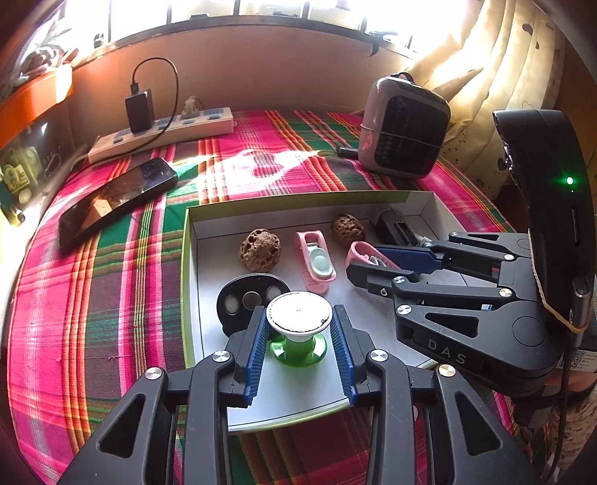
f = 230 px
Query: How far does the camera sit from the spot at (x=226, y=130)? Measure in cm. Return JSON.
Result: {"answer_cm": 30.5}
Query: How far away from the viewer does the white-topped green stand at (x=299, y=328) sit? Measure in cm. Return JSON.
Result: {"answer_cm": 10.4}
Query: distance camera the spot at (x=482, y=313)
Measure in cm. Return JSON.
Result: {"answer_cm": 7.5}
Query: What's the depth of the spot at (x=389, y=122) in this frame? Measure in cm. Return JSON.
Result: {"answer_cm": 22.0}
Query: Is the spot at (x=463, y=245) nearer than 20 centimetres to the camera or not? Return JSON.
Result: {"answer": true}
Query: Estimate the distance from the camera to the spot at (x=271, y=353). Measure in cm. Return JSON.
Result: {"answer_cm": 12.9}
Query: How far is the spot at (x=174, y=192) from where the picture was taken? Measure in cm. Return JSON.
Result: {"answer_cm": 21.1}
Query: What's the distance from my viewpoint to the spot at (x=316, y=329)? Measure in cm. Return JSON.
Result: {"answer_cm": 10.4}
